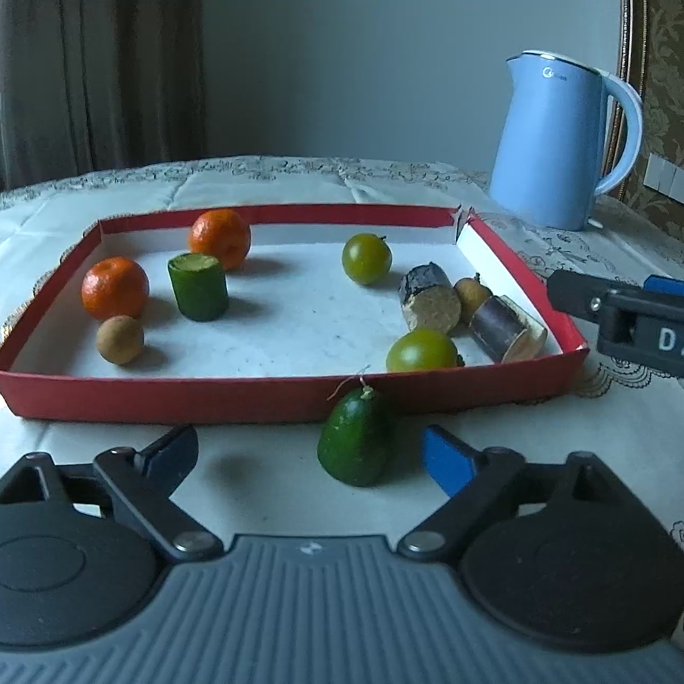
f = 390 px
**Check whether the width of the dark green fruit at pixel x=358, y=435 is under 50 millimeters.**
Yes.

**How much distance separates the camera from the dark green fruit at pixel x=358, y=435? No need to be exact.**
142 millimeters.

